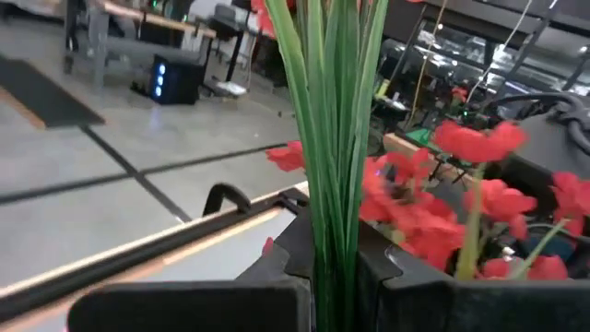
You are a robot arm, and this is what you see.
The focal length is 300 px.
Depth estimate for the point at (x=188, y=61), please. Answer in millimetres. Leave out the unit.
3302
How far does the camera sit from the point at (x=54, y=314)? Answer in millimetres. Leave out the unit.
324
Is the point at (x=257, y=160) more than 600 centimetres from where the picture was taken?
nope
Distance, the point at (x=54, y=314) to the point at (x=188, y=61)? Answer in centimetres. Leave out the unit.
340.8
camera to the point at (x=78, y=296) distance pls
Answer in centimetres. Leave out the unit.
34.8
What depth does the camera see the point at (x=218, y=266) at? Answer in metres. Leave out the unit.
0.466
